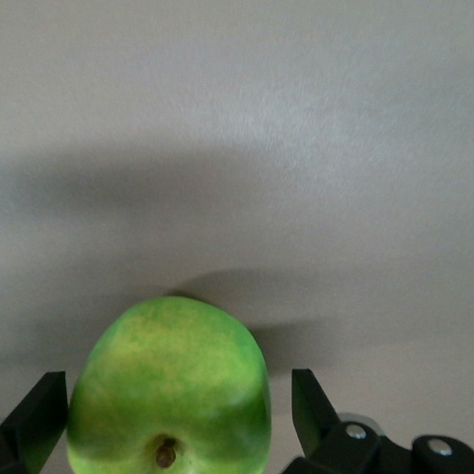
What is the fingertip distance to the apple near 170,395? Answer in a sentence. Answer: Measured at the fingertips, my distance to the apple near 170,395 is 4.1 cm.
